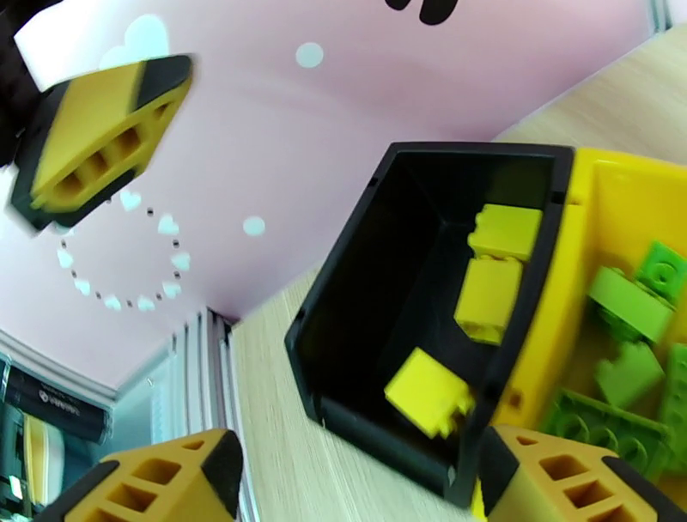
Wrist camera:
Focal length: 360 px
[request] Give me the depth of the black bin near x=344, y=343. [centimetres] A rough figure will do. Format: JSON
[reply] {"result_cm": 22}
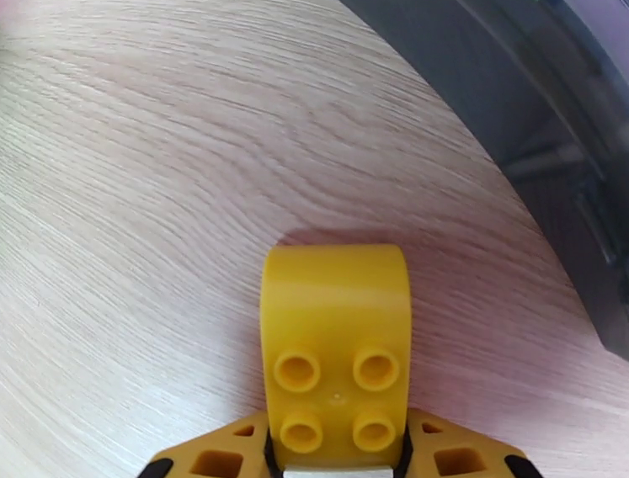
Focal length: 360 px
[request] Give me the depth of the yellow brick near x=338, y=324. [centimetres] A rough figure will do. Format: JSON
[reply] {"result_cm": 7}
